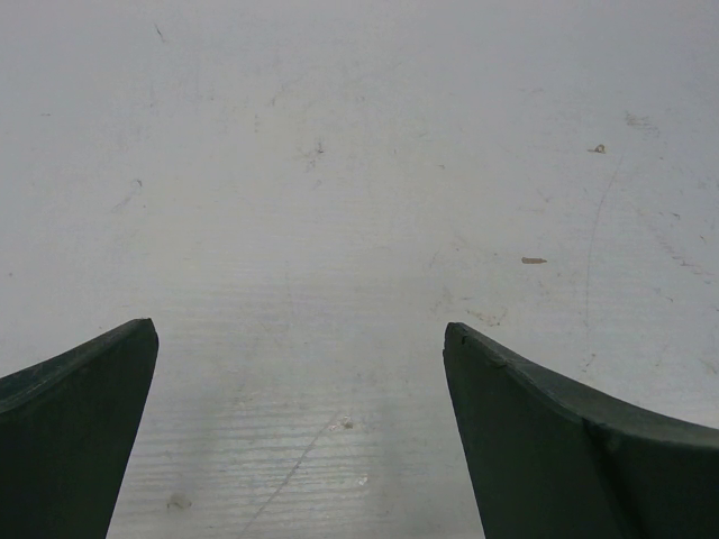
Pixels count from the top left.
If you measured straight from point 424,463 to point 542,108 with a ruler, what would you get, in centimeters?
22.0 centimeters

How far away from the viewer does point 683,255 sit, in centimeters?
26.2 centimeters

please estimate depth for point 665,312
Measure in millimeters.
244 millimeters

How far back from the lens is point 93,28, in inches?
11.3 inches

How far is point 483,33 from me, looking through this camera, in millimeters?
329 millimeters

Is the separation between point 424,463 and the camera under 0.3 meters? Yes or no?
yes

